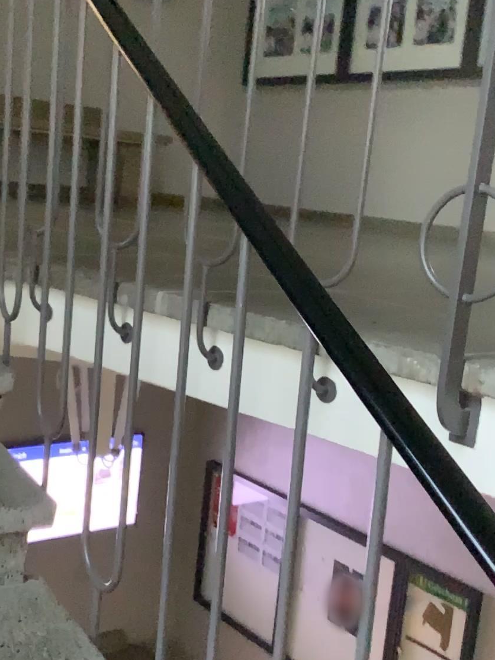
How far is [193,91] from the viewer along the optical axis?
6.20ft

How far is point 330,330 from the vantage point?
112 cm

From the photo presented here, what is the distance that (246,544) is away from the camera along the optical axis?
119cm

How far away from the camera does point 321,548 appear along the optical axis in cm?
102

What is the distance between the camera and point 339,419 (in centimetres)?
174

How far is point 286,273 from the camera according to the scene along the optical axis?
1150 millimetres

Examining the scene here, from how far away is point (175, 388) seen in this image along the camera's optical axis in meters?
1.56

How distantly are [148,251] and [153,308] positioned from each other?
7.2 inches

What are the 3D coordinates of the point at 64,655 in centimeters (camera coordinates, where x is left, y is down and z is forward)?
(29, 51, 147)

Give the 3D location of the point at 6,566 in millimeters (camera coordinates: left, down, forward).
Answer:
(423, 416, 1643)

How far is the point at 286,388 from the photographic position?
1827 millimetres

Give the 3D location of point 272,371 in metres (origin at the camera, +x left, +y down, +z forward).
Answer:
(-0.05, 0.08, 1.87)

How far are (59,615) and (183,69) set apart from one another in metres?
1.05

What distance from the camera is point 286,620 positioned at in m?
1.09
